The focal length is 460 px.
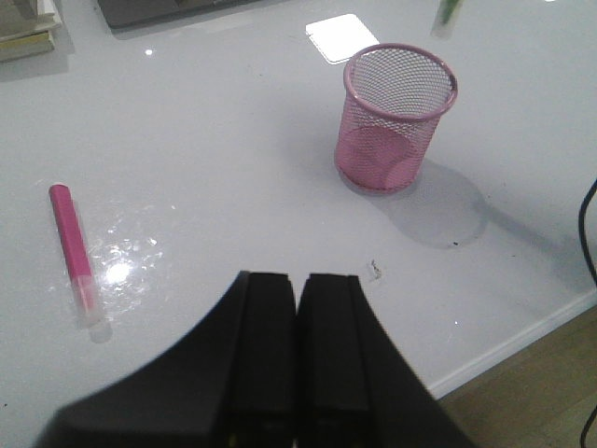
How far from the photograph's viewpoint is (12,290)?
0.347m

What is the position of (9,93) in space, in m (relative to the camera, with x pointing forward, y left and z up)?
(0.463, 0.291, 0.110)

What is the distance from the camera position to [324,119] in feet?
1.528

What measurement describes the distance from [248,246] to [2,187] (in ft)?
0.728

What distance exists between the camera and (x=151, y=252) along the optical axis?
14.63 inches

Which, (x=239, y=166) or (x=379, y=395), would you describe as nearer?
(x=379, y=395)

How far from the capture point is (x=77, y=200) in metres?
0.396

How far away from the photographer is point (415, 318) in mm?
352

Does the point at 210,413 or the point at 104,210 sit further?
the point at 104,210

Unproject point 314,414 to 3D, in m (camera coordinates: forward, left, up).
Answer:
(0.070, -0.002, -0.032)

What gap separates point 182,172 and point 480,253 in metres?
0.271

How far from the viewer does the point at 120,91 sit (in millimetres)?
473

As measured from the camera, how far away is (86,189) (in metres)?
0.403

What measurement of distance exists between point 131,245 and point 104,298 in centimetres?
4.7

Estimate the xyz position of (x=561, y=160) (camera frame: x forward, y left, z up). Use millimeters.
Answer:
(452, -256, 42)

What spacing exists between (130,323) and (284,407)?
0.299 m

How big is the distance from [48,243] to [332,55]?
34.9 cm

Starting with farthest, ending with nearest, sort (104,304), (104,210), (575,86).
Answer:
(575,86), (104,210), (104,304)

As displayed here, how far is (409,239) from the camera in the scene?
1.283 feet

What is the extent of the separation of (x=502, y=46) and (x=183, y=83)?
0.376 m

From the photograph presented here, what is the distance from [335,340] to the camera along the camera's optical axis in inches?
3.42

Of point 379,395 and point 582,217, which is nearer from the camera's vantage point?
point 379,395

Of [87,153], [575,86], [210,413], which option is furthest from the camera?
[575,86]
